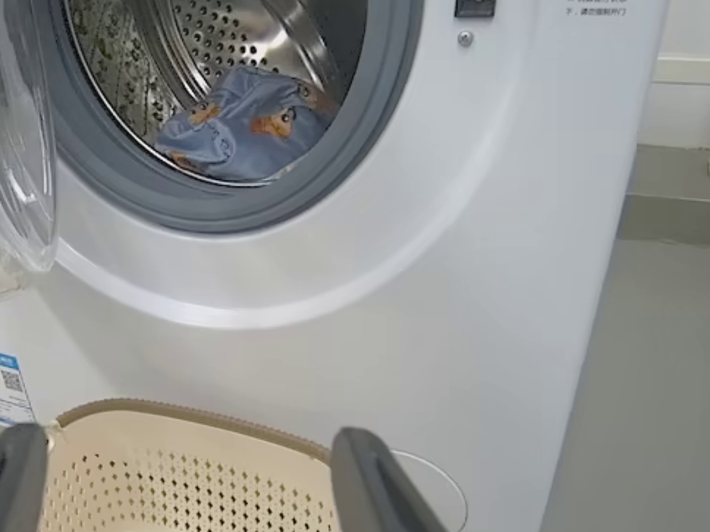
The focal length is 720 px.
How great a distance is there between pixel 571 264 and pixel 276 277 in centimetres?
20.1

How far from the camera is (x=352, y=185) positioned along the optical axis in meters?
0.510

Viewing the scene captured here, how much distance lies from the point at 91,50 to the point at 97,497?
39.9 cm

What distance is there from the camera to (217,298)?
58.1cm

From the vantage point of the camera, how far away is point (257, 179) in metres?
0.614

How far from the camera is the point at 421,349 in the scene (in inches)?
20.88

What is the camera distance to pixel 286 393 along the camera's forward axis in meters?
0.587

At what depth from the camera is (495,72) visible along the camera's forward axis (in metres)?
0.453

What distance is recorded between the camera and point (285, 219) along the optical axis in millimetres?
542

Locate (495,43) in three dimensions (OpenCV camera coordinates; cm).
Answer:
(7.4, -12.3, 44.7)

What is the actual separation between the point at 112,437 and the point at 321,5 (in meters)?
0.457

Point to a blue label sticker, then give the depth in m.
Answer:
(6,387), 0.703 m

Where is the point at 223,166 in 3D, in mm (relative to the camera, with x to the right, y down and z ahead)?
(-109, -85, 612)

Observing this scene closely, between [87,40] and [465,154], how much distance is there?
13.32 inches

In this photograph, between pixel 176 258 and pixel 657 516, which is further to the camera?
pixel 657 516

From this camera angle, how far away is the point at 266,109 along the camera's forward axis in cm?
64.9

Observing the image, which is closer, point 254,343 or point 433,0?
point 433,0

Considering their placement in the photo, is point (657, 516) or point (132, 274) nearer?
point (132, 274)
